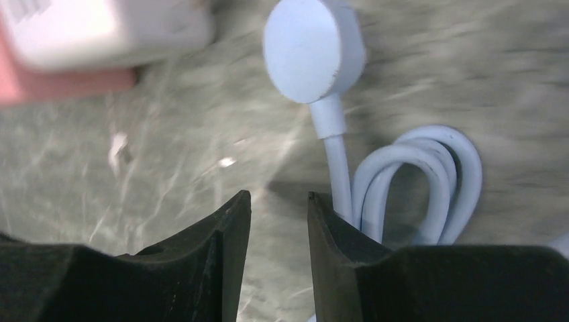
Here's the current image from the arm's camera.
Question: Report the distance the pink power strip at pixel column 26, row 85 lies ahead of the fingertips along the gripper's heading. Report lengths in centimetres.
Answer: 1.7 centimetres.

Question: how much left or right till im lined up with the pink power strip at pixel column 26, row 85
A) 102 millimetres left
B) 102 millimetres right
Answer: A

